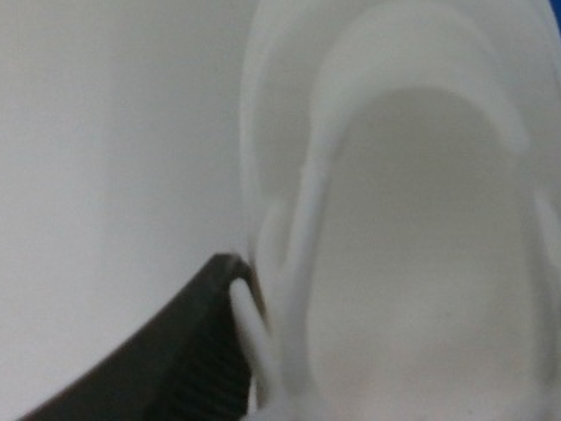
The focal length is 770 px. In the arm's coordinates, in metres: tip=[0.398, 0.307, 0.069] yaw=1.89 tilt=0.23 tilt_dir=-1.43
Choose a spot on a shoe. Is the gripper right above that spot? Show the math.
Shoe: pixel (409, 197)
Spot straight below the gripper: (416, 296)
Offset right in the picture ~ -0.003 m
Offset up in the picture ~ 0.015 m
Picture right, in the arm's axes = (cos(yaw), sin(yaw)) = (cos(1.89), sin(1.89)) = (-0.314, 0.949)
Picture up, in the arm's axes = (-sin(yaw), cos(yaw)) = (-0.949, -0.314)
Move = offset right * picture right + offset up * picture up = -0.003 * (-0.314, 0.949) + 0.015 * (-0.949, -0.314) = (-0.013, -0.008) m
Goal = tip + move = (0.398, 0.307) + (-0.013, -0.008) = (0.385, 0.299) m
Distance to move = sqrt((-0.013)**2 + (-0.008)**2) = 0.015 m
Lined up (within 0.02 m)? 0.015 < 0.02, so yes
